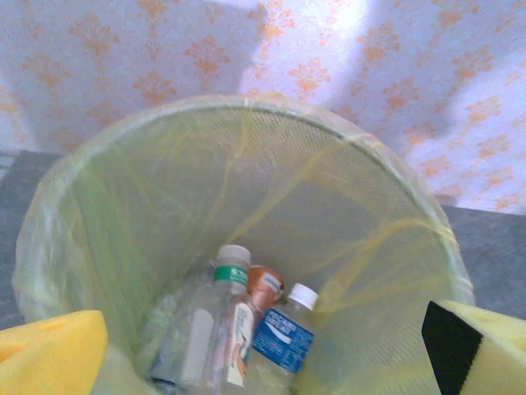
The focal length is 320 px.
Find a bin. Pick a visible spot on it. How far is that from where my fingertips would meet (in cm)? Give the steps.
Where the fingertips would meet: at (263, 318), depth ≈ 9.4 cm
Bin: at (271, 174), depth ≈ 32.6 cm
Ahead = object depth − fingertip depth = 32.6 − 9.4 = 23.2 cm
Right of the fingertips ≈ 1.2 cm
Down from the fingertips ≈ -5.8 cm
Total distance = √(ahead² + right² + down²) = √(23.2² + 1.2² + (-5.8)²) = 23.9 cm
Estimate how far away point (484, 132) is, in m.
0.536
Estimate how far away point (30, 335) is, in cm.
7.5
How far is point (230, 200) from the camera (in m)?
0.352
